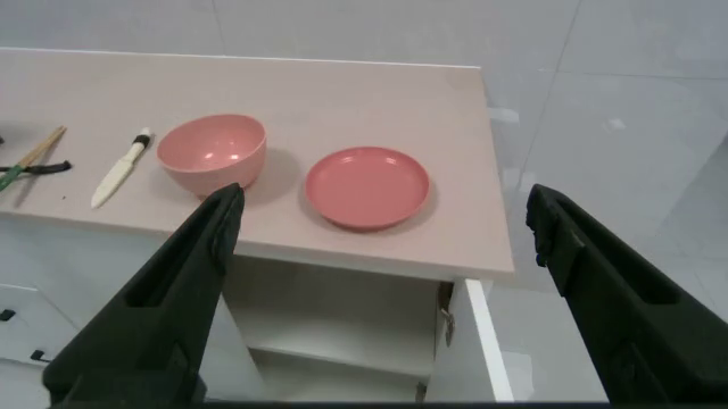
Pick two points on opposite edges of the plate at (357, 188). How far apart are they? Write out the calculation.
True span ~ 16.4 cm
Opposite edges: (305, 188), (428, 188)
Span in pixels = 428 - 305 = 123 px
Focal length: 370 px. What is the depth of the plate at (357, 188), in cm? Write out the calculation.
Distance from the camera = focal length * true span / span in pixels = 370 * 16.4 / 123 = 49.3 cm
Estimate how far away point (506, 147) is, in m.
0.978
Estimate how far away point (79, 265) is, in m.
0.593
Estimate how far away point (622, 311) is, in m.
0.079
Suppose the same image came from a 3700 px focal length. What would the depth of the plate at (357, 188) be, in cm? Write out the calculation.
Distance from the camera = focal length * true span / span in pixels = 3700 * 16.4 / 123 = 493.3 cm
